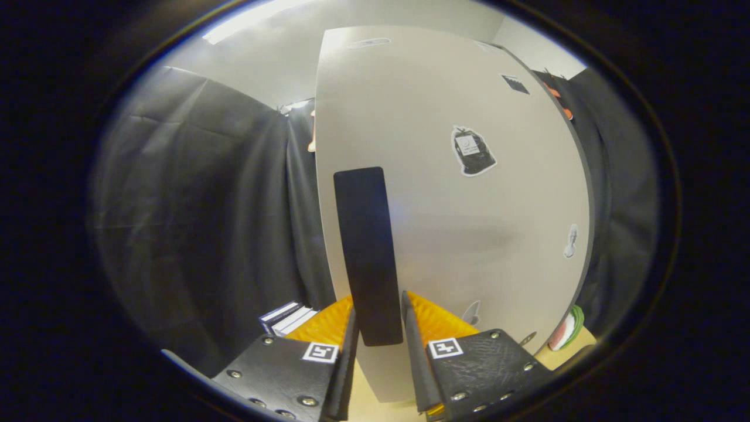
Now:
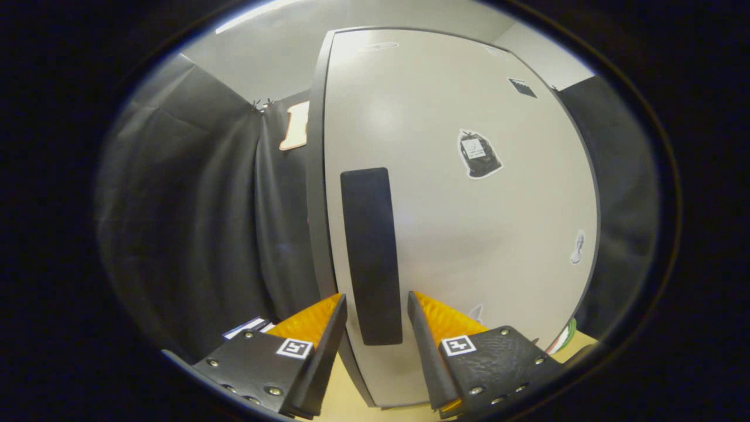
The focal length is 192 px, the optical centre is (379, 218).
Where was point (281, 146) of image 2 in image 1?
[309, 148]
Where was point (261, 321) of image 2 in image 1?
[295, 305]
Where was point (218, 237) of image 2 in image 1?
[255, 233]
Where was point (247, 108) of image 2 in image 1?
[272, 113]
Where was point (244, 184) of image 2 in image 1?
[277, 185]
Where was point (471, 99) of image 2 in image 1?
[457, 108]
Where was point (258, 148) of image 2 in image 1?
[288, 151]
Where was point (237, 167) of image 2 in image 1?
[269, 169]
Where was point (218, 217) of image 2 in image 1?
[255, 215]
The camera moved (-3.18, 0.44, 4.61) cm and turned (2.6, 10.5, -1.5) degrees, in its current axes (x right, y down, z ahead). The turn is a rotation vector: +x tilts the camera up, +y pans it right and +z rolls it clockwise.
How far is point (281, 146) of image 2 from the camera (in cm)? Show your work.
In image 1: (309, 148)
Lens distortion: too large to triangulate
Depth ≈ 71.3 cm
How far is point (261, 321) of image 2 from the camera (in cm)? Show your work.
In image 1: (295, 305)
Lens distortion: too large to triangulate
Depth ≈ 32.9 cm
